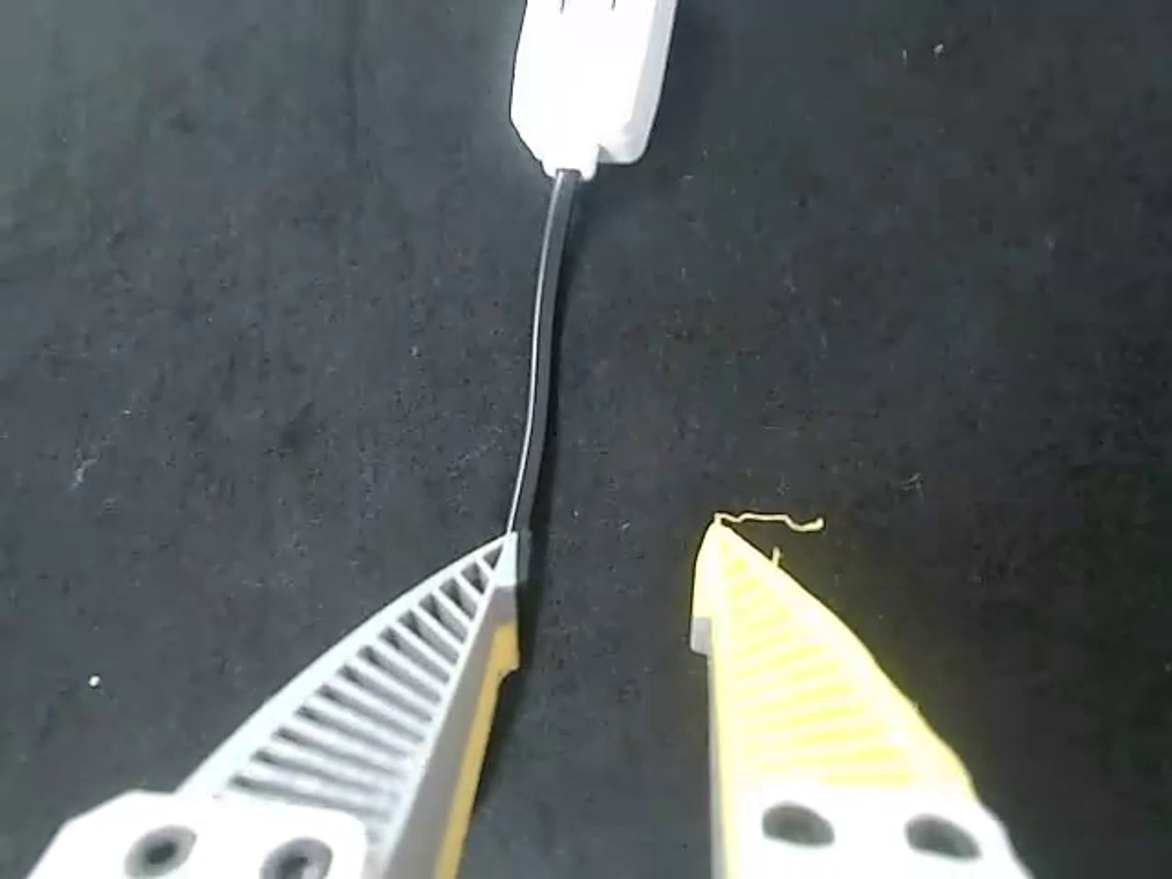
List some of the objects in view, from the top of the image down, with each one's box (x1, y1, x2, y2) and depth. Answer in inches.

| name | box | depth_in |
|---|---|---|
| white plastic connector | [511, 0, 676, 179] | 7.0 |
| black cable | [505, 170, 581, 535] | 7.3 |

